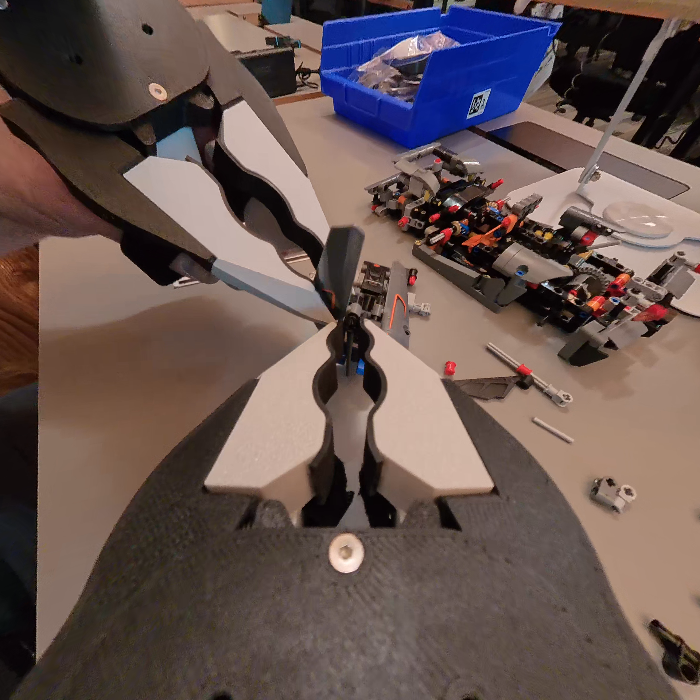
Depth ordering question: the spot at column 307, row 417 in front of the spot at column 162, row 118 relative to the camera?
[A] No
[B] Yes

B

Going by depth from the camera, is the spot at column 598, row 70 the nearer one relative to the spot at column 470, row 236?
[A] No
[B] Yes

A

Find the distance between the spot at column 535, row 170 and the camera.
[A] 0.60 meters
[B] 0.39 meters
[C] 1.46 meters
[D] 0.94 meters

B

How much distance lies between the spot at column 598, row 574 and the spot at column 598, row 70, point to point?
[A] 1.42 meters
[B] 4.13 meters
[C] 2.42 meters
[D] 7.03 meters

C

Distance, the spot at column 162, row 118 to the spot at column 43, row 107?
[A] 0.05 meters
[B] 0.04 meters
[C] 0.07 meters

B

